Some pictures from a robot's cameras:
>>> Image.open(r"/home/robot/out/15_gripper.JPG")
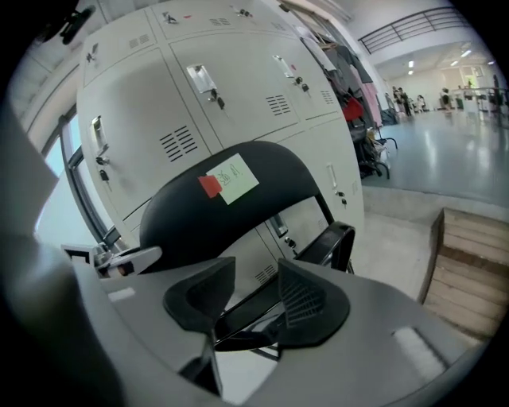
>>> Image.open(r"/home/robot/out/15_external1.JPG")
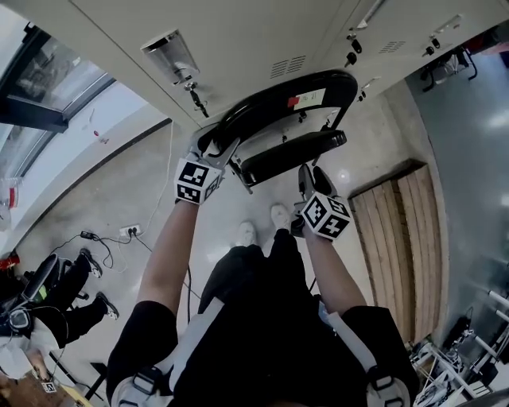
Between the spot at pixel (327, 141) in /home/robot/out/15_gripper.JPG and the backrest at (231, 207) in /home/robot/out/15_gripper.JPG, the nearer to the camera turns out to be the backrest at (231, 207) in /home/robot/out/15_gripper.JPG.
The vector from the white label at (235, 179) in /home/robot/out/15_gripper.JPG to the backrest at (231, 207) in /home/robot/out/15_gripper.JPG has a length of 2.3 inches.
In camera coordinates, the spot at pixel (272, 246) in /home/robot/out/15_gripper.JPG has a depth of 13.6 inches.
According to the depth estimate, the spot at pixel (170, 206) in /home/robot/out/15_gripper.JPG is 7.8 inches from the camera.
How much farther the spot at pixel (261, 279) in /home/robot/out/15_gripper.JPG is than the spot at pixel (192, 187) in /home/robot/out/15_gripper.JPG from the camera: 5.7 inches.
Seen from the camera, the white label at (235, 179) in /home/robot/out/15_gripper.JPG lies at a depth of 9.2 inches.
